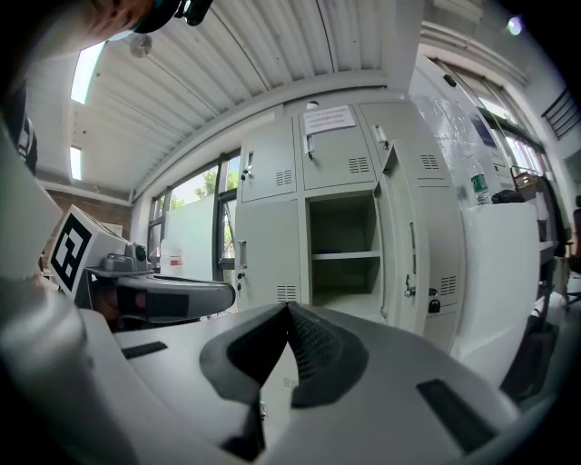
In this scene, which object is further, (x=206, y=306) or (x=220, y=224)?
(x=220, y=224)

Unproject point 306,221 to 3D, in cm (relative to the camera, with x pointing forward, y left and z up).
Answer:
(48.1, -6.0, 4.9)

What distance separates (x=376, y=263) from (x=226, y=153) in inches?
84.82

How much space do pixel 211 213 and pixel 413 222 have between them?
1.953m

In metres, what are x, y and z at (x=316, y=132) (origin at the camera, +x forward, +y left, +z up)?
(0.499, -0.114, 0.439)

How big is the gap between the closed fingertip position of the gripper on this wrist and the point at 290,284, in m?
0.384

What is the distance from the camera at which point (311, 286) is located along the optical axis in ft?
1.534

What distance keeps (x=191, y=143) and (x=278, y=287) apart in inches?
88.53

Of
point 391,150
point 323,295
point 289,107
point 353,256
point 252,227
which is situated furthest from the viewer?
point 289,107

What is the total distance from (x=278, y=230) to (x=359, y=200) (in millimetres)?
363

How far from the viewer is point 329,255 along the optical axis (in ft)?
1.584

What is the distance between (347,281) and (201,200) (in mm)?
2084

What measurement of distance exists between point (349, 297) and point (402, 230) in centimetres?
44.0

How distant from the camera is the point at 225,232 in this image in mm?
1635

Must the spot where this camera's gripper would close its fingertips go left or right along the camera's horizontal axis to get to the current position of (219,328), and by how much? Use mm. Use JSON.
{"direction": "left", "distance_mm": 28}

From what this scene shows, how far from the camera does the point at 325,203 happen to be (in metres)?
0.540

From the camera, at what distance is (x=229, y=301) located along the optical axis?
4.67 inches

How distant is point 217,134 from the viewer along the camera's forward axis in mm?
1414

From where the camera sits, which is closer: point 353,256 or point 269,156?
point 353,256

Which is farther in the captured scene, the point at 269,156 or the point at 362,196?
the point at 269,156

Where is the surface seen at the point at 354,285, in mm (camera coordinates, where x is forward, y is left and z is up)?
(752, -390, -304)

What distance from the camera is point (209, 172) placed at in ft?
6.042

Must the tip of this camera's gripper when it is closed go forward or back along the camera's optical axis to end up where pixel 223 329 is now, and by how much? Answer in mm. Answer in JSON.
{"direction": "back", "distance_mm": 50}

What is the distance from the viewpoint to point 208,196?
1742mm

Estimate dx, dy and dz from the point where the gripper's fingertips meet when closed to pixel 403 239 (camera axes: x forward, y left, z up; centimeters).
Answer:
(14.0, -25.3, 4.4)

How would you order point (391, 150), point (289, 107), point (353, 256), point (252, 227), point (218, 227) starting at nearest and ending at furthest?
point (391, 150) < point (353, 256) < point (252, 227) < point (289, 107) < point (218, 227)

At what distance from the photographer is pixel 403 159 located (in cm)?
18.0
